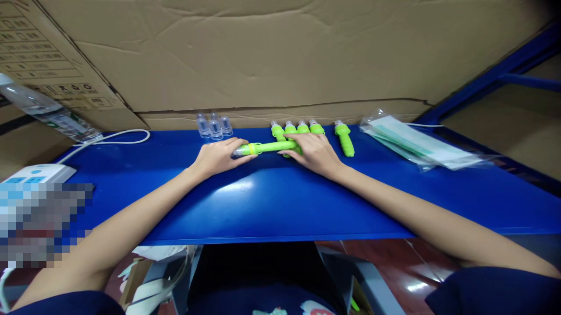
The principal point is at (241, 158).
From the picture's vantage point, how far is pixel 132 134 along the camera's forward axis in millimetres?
439

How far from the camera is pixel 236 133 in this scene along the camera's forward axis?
485 millimetres

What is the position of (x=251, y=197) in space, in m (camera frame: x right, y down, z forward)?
(0.020, 0.103, 0.276)

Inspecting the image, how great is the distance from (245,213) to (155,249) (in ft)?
2.778

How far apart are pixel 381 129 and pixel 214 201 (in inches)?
20.54

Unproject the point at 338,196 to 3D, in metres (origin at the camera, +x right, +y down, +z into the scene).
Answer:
(0.182, 0.094, 0.261)

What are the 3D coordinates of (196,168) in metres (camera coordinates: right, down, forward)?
(-0.086, 0.025, 0.265)

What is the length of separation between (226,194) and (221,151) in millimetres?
118

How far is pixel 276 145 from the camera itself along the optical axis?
0.293m

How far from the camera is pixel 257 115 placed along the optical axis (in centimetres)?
43.0

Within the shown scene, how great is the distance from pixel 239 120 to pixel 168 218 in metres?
0.383

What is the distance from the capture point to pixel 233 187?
0.298 metres

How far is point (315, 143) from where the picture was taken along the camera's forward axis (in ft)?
0.860

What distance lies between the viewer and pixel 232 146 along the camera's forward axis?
0.265m

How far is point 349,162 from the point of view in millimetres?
377

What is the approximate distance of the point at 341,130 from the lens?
0.394 m
